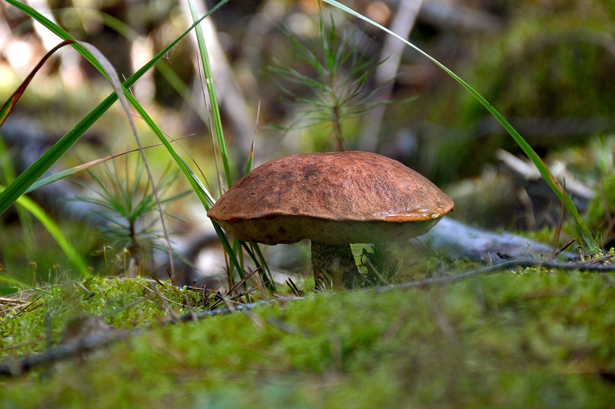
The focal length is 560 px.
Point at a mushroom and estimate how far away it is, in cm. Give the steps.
Position in the image: (331, 206)
Opposite edges: (207, 212), (452, 204)
Size in the image = √((452 − 207)² + (212 − 204)²) = 245 px
Real size ≈ 10.1 cm
Distance from the camera = focal length × real size ÷ size in the image = 560 × 10.1 ÷ 245 = 23.1 cm
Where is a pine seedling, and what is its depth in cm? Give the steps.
Position in the image: (329, 80)
Opposite edges: (331, 17), (336, 148)
Size in the image = √((336 − 331)² + (148 − 17)²) = 131 px
Real size ≈ 8.0 cm
Distance from the camera = focal length × real size ÷ size in the image = 560 × 8.0 ÷ 131 = 34.2 cm
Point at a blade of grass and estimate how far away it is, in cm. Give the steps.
Position in the image: (82, 168)
Opposite edges: (24, 192), (186, 136)
Size in the image = √((186 − 24)² + (192 − 136)²) = 171 px
Real size ≈ 7.3 cm
Distance from the camera = focal length × real size ÷ size in the image = 560 × 7.3 ÷ 171 = 23.9 cm
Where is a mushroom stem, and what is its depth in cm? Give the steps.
Position in the image: (333, 266)
Opposite edges: (312, 241), (351, 287)
Size in the image = √((351 − 312)² + (287 − 241)²) = 60 px
Real size ≈ 2.9 cm
Distance from the camera = focal length × real size ÷ size in the image = 560 × 2.9 ÷ 60 = 27.1 cm
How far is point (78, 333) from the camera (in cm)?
17.4
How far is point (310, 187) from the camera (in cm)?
22.4
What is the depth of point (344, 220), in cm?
21.6
